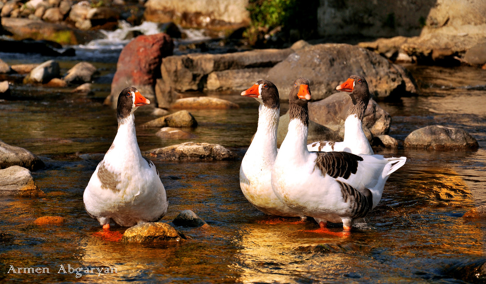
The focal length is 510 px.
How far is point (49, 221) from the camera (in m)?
6.03
